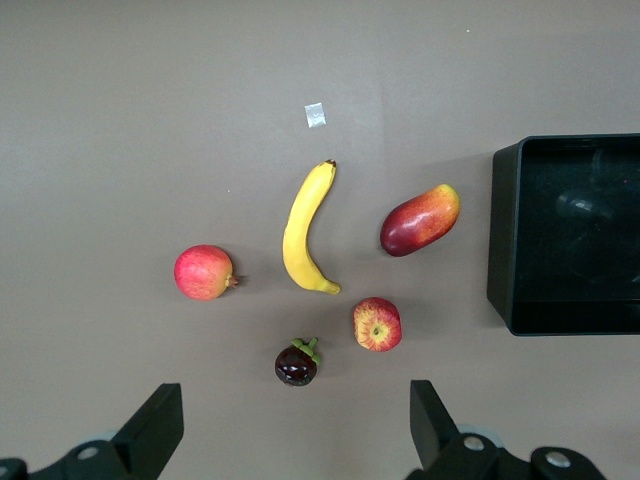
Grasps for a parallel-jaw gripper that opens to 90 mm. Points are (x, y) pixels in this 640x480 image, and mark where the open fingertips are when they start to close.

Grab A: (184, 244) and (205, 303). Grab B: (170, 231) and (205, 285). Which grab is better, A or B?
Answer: A

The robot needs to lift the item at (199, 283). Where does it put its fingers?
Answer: [[184, 245], [224, 296]]

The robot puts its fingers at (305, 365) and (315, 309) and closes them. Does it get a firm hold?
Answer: No

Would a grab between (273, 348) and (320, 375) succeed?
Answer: Yes

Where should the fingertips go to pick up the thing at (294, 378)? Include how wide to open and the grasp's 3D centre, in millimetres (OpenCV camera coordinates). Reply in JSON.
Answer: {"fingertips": [[270, 354], [324, 366]], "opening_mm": 82, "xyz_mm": [-38, 173, 576]}

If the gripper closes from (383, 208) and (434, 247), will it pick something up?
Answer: Yes

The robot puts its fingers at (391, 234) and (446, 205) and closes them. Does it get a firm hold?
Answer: No

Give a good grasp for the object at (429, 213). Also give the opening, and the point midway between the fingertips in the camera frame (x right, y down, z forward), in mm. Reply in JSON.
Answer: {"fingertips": [[403, 193], [433, 246]], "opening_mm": 83, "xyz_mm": [129, -32, 521]}

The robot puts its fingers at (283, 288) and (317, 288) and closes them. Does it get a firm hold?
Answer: No

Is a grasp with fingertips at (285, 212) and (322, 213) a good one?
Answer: Yes

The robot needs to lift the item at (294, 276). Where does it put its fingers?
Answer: [[279, 232], [317, 230]]

